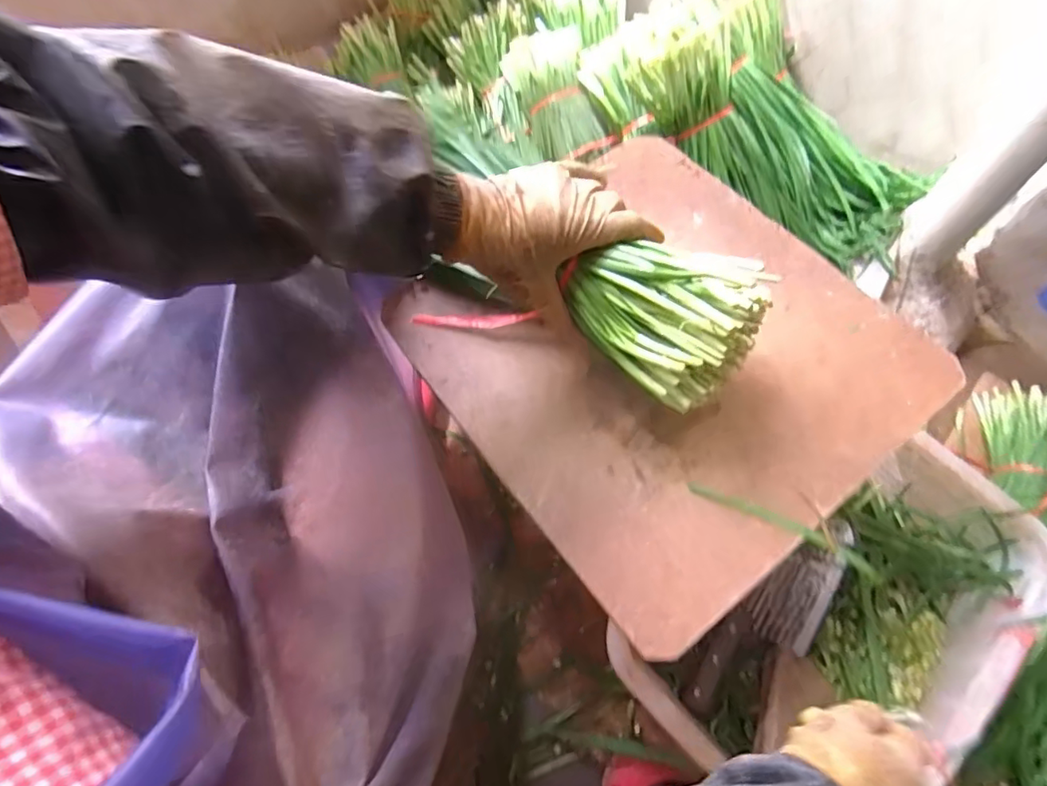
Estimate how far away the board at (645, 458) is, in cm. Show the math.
Edges: (405, 290), (696, 644)
Physical size ≈ 41.8 cm
Apparent size = √((696 - 405)² + (644 - 290)²) = 458 px
Focal length ≈ 560 px
Depth = focal length × physical size / apparent size = 560 × 41.8 / 458 = 51.1 cm
